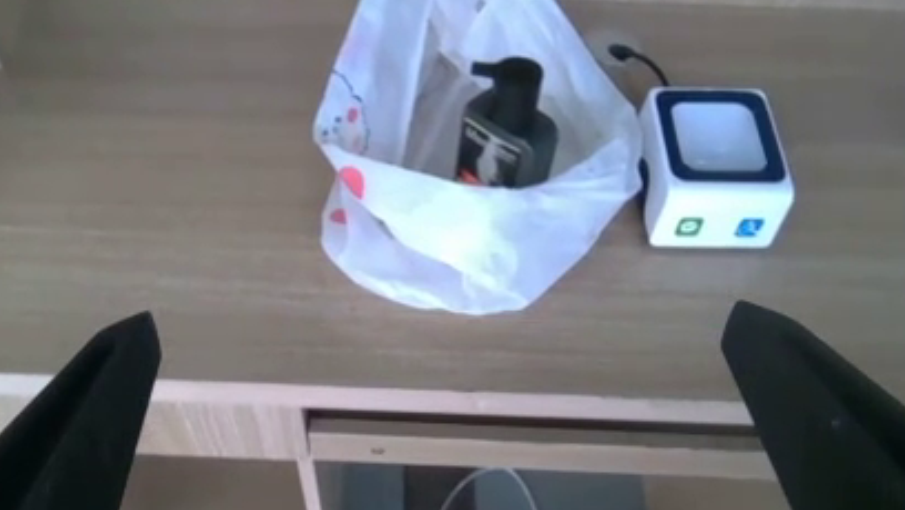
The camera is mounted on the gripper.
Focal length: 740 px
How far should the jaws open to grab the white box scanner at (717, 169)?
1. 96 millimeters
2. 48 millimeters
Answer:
1
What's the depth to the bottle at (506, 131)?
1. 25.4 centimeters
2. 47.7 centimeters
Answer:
2
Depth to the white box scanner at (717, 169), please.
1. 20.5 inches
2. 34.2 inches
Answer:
1
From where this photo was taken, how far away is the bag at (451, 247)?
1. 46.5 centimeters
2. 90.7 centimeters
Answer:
1
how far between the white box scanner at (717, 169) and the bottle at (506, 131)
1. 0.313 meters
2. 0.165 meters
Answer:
2
